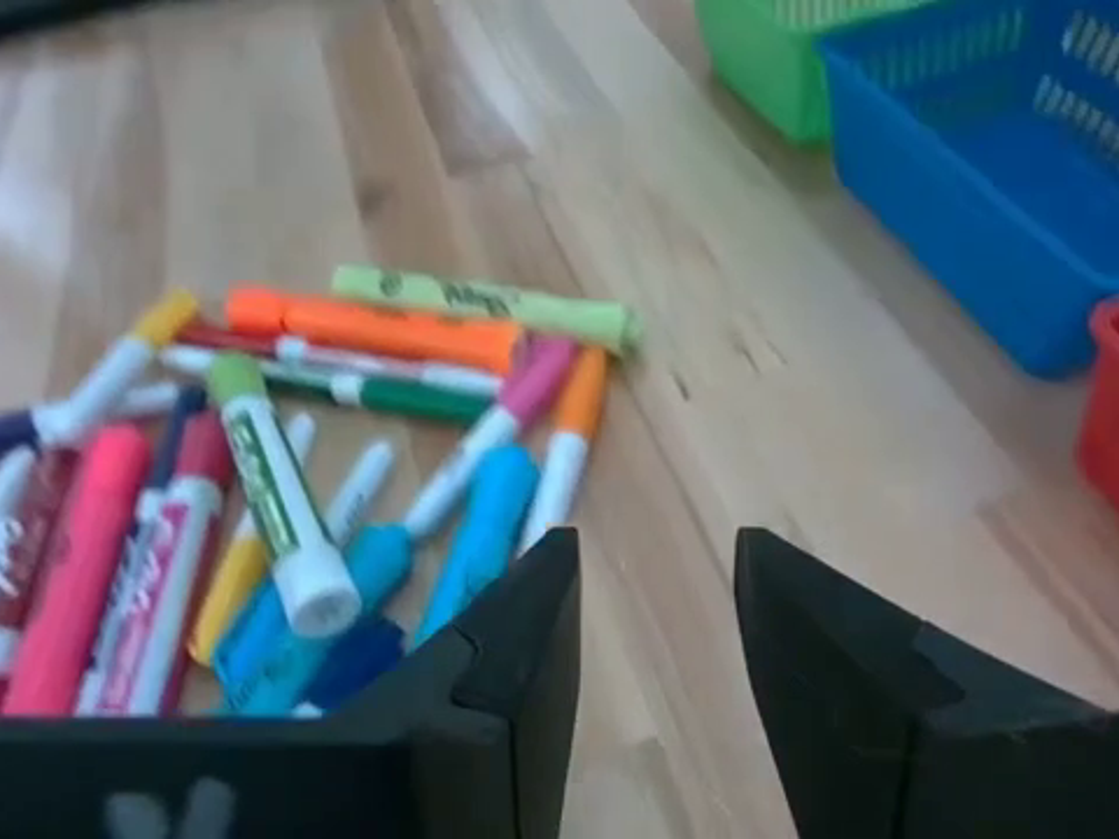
Operator: Before I do anything, I need to know how wide the markers is.
Robot: 16 millimeters
Operator: Range to the markers?
Robot: 214 millimeters
